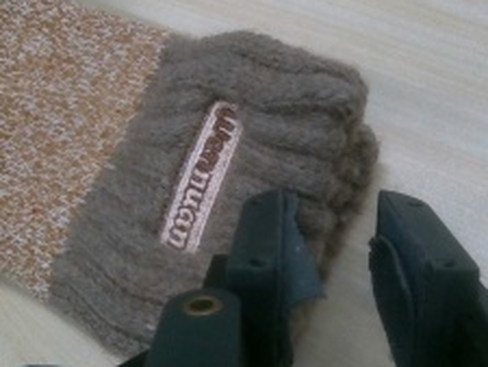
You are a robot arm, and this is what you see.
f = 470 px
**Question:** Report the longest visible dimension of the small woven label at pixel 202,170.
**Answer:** Around 37 mm

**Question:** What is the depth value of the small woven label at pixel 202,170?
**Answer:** Around 114 mm

